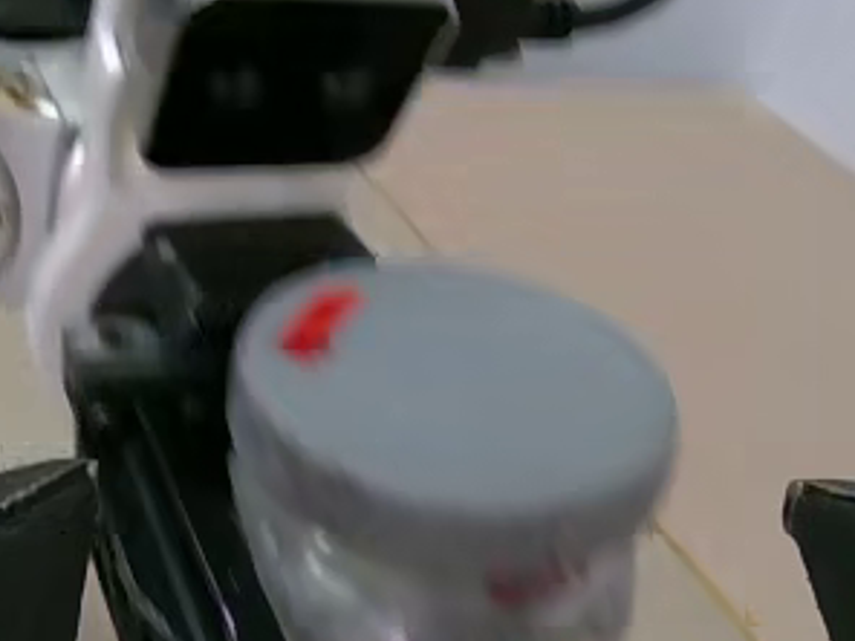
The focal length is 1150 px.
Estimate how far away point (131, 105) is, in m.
0.16
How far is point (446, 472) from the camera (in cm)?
10.9
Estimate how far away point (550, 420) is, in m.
0.12
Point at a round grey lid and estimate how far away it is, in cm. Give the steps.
Location: (443, 411)
Opposite edges: (234, 364), (669, 473)
Apparent size = √((669 − 234)² + (473 − 364)²) = 448 px
True size ≈ 4.9 cm
Distance from the camera = focal length × true size / apparent size = 1150 × 4.9 / 448 = 12.6 cm
